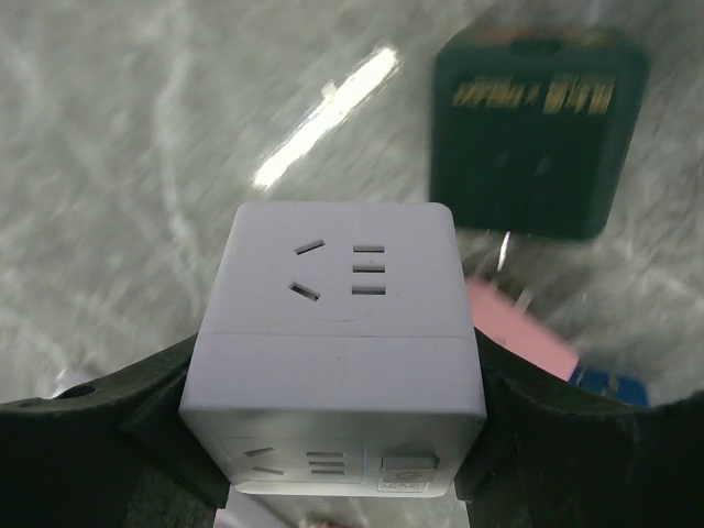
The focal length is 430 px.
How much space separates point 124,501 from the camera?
72 millimetres

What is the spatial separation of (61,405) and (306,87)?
16.4 cm

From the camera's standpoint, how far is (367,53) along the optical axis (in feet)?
0.580

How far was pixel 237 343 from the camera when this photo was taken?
0.090 metres

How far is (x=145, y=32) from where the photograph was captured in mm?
202

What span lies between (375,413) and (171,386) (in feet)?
0.133

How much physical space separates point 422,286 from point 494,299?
9.2 cm

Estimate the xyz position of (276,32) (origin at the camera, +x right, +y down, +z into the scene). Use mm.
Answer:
(-36, -98, 183)

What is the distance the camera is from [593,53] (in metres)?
0.110

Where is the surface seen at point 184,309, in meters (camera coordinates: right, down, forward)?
(-0.129, 0.035, 0.314)

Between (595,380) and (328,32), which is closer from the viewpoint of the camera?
(328,32)

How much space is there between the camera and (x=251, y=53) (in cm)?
19.2

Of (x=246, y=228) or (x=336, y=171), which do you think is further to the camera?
(x=336, y=171)

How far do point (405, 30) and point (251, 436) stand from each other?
0.506ft

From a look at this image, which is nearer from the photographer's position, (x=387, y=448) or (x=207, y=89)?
(x=387, y=448)

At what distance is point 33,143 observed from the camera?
0.876 feet

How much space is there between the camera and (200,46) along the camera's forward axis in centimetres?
19.7

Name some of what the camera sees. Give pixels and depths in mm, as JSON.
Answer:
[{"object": "white cube socket", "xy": [337, 330], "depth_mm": 92}, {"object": "dark cube plug", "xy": [537, 132], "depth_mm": 122}]
